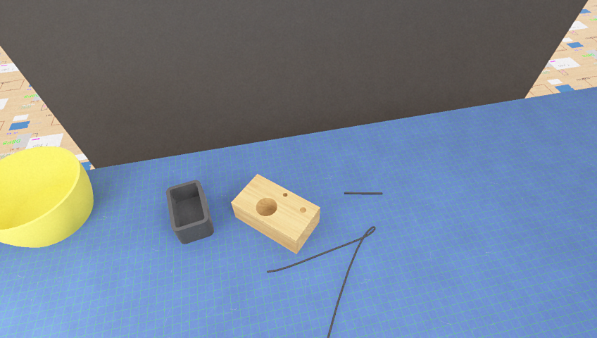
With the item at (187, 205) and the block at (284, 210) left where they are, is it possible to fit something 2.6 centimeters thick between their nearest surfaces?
Yes.

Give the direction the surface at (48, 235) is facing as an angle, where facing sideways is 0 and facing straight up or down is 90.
~13°.

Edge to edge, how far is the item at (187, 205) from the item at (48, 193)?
~14.9 centimeters.

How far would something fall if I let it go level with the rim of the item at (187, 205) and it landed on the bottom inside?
~4.5 centimeters.

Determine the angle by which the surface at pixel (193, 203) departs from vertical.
~90°.

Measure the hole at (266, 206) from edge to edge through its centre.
~4.0 centimeters.

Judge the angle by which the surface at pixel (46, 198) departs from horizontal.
~0°.

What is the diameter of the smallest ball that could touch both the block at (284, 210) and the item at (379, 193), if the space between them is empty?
~8.5 centimeters.

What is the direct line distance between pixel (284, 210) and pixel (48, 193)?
~51.3 centimeters.

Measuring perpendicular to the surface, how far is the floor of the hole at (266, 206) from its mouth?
~4.3 centimeters.

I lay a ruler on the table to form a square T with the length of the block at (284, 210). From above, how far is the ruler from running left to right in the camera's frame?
~56°.

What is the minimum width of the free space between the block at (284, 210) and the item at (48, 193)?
~27.9 centimeters.

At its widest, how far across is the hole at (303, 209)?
~1.2 centimeters.

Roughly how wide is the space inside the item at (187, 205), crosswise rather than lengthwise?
~5.3 centimeters.

